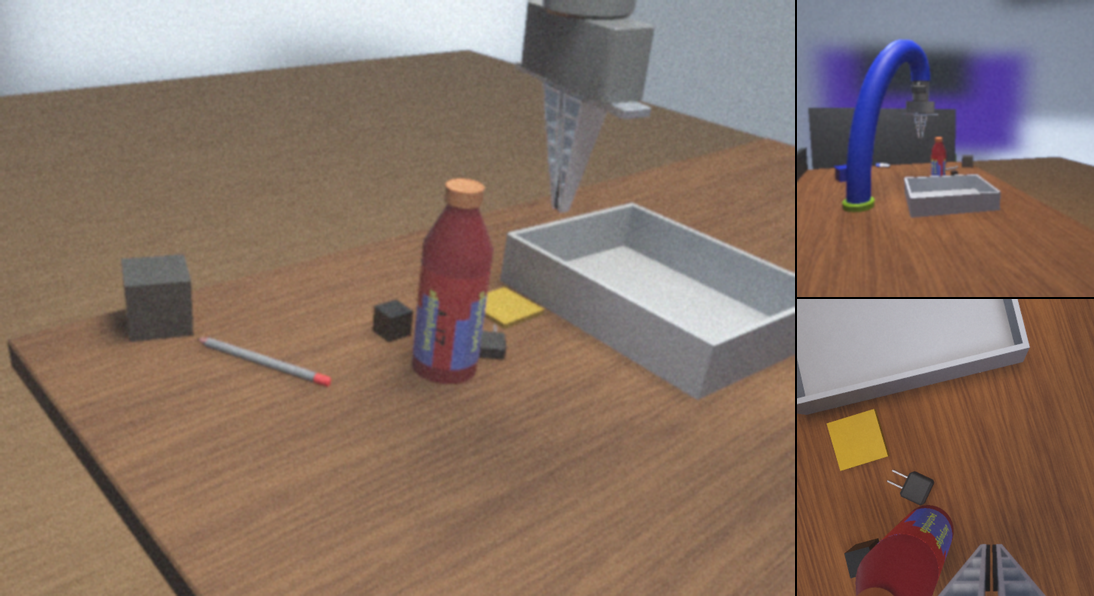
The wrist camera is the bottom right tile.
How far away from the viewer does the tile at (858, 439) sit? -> Approximately 347 mm.
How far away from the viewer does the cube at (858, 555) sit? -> Approximately 330 mm.
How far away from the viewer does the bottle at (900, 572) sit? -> Approximately 207 mm.
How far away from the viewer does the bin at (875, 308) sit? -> Approximately 343 mm.
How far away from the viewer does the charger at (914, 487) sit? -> Approximately 330 mm.
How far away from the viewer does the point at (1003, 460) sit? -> Approximately 330 mm.
